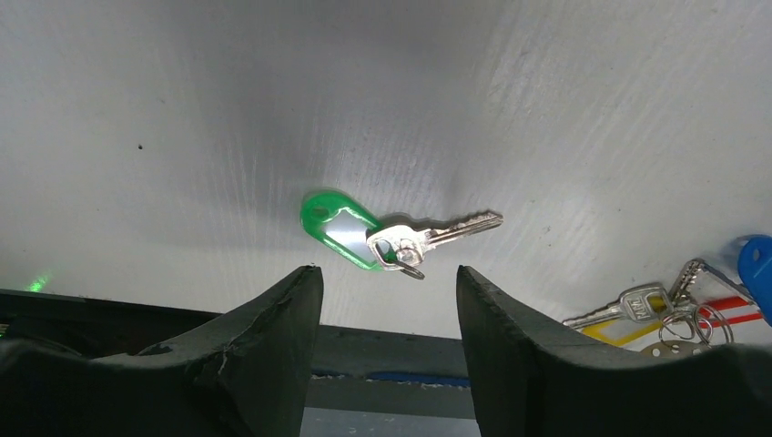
After turning this image a quarter turn counterclockwise, is the blue-tagged key at pixel <754, 261> below or above the green tag at pixel <336, 220>?
[1] below [2] above
2
Project the centers of the blue-tagged key at pixel <754, 261> and the green tag at pixel <336, 220> onto the image's horizontal axis. Which end of the resulting interval, right or left, comes from the green tag at pixel <336, 220>?
[1] right [2] left
2
